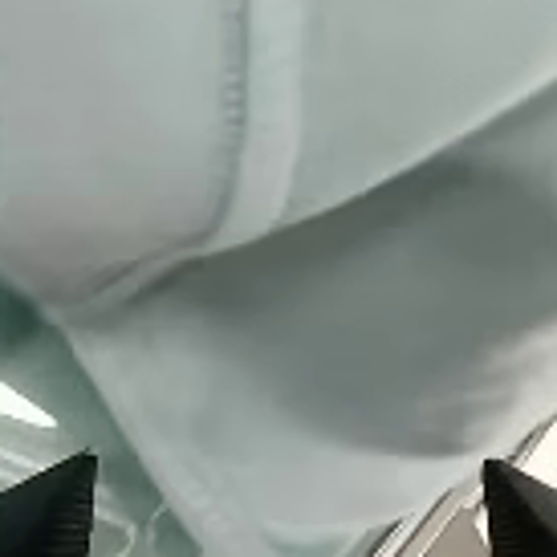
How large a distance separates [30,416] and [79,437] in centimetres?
1.4

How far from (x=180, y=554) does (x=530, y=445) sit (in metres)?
0.23

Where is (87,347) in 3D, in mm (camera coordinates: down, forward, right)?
(14, 194, -38)

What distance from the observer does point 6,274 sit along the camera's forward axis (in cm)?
17.8

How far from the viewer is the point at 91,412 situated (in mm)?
200

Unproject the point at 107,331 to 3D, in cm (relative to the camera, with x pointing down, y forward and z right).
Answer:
(1.1, 19.7, -3.4)

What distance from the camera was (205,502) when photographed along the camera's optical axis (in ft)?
0.74

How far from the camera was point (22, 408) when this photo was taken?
0.18 m

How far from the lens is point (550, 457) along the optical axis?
44.6 cm

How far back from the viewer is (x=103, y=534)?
20.8 cm

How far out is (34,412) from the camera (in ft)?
0.61

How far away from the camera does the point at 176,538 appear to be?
0.745 feet

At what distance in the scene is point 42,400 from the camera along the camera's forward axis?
18.9cm

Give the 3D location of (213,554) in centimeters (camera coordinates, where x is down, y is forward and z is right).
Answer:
(6.8, 23.5, -1.6)
